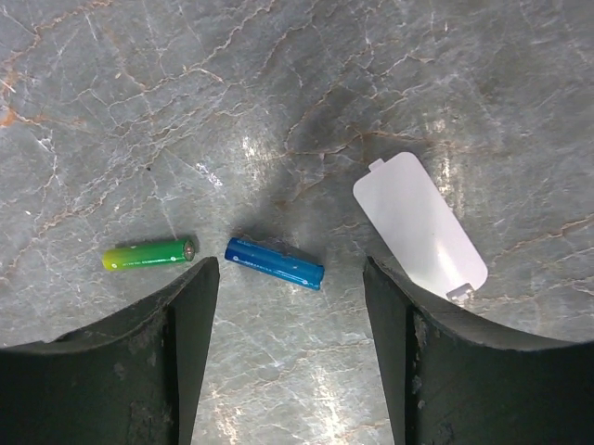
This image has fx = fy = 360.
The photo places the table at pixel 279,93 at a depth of 5 inches.
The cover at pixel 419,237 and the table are 3 inches apart.
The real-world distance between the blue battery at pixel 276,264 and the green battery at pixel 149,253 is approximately 2 inches.
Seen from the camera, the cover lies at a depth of 6 inches.
